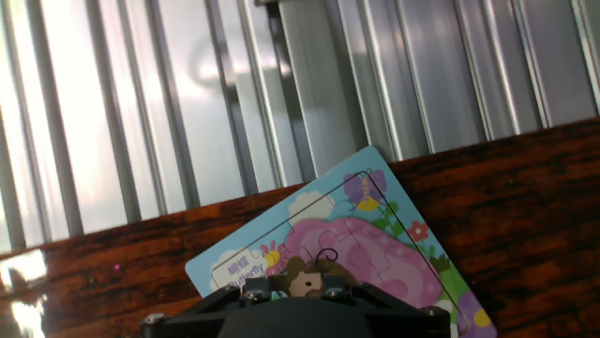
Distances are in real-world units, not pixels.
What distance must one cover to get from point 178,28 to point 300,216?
153 mm

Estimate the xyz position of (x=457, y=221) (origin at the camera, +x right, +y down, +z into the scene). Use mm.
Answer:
(103, 37, 280)

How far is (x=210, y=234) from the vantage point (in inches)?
11.12

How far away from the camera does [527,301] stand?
0.911 feet

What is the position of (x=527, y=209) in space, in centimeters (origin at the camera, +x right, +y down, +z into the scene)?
(14.8, 2.9, 28.0)

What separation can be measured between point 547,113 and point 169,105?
0.834 feet

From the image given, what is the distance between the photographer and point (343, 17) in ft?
0.949

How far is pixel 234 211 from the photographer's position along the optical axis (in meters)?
0.283

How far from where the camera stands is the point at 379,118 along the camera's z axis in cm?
28.6

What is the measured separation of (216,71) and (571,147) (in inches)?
9.57

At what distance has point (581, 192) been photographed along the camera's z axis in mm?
281

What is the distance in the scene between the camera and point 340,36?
0.289 meters

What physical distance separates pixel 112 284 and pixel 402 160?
209mm

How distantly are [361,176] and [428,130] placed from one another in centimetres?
5.6

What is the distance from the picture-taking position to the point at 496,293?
0.913 ft

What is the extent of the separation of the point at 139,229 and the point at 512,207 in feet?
0.812

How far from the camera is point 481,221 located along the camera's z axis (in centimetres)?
28.0

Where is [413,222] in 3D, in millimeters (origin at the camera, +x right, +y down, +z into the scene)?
(72, 37, 275)
